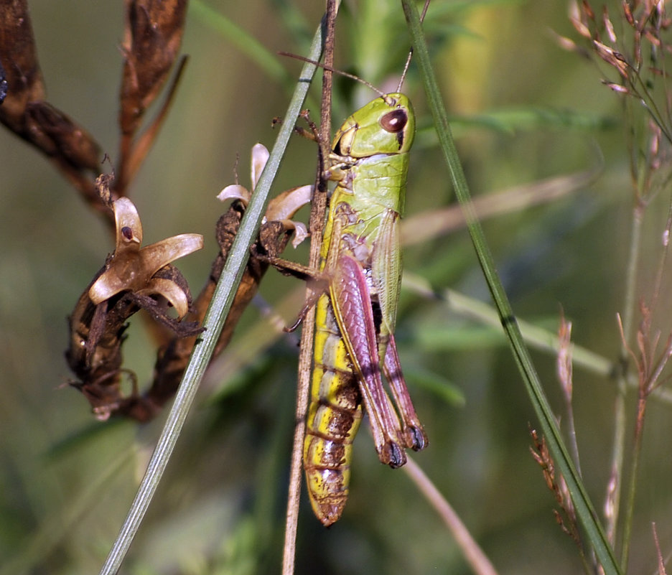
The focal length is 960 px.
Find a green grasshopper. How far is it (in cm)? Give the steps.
Position in the image: (360, 304)
Endpoints: (335, 520), (382, 96)
Apparent span = √((382 − 335)² + (520 − 96)²) = 427 px
True span ≈ 2.2 cm
Depth = focal length × true span ÷ apparent span = 960 × 2.2 ÷ 427 = 4.9 cm
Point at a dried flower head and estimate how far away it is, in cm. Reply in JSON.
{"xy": [141, 260], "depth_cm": 3.8}
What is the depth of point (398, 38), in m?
0.056
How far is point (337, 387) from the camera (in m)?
0.048
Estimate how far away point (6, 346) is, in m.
0.064
